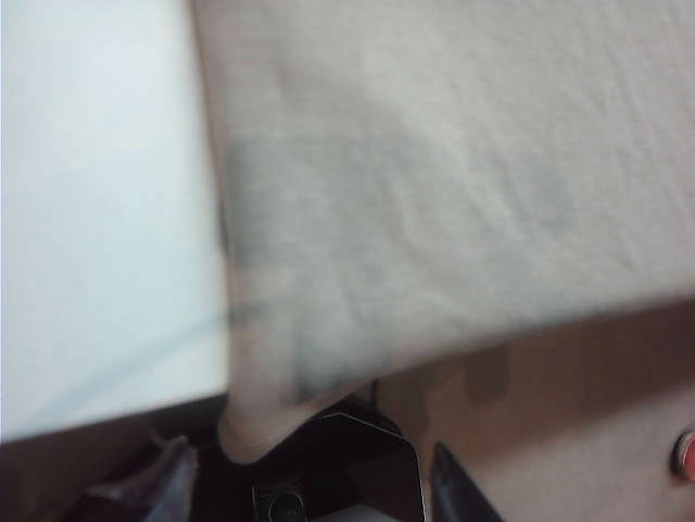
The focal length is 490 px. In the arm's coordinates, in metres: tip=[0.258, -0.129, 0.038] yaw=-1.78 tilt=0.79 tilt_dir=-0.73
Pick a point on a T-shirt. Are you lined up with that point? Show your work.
T-shirt: at (255, 430)
Going straight down, the gripper lands at: (278, 442)
Offset right in the picture ~ -0.006 m
Offset up in the picture ~ 0.003 m
Picture right, in the arm's axes = (cos(yaw), sin(yaw)) = (cos(-1.78), sin(-1.78)) = (-0.208, -0.978)
Picture up, in the arm's axes = (-sin(yaw), cos(yaw)) = (0.978, -0.208)
Move = offset right * picture right + offset up * picture up = -0.006 * (-0.208, -0.978) + 0.003 * (0.978, -0.208) = (0.004, 0.005) m
Goal = tip + move = (0.258, -0.129) + (0.004, 0.005) = (0.262, -0.124) m
Length of the move = sqrt(0.004**2 + 0.005**2) = 0.006 m
Lined up (within 0.02 m)? 0.006 < 0.02, so yes
